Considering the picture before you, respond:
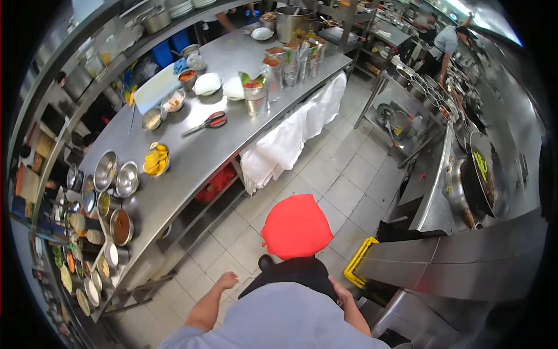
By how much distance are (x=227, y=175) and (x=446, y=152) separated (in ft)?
5.030

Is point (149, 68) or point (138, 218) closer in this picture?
point (138, 218)

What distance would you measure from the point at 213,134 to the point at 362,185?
137.6 cm

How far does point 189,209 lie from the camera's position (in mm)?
914

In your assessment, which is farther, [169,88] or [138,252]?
[169,88]

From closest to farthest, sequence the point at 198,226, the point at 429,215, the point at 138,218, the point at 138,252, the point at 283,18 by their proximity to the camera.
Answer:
the point at 138,252
the point at 138,218
the point at 429,215
the point at 283,18
the point at 198,226

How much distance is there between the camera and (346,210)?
1481 mm

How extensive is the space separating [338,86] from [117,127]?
62.49 inches

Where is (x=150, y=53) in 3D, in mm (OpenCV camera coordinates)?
(-1824, -1705, 1523)

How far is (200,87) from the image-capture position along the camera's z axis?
0.791 m

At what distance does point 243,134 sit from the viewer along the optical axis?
773 mm

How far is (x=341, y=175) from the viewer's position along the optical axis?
159.8 centimetres

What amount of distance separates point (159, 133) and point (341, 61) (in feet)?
4.022

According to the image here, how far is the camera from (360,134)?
1761mm

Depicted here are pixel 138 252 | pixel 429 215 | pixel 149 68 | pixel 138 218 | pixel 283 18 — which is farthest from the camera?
pixel 149 68

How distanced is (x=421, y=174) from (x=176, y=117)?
1.652 meters

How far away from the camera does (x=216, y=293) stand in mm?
495

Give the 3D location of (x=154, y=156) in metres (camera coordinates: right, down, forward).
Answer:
(-0.535, -0.082, 0.617)

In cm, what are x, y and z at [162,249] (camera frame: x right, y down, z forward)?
(-68.9, 43.1, 80.7)

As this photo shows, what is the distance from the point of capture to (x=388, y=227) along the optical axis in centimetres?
137.5

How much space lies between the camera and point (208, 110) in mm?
808

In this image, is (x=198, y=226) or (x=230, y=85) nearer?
(x=230, y=85)

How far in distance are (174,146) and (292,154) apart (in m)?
0.681
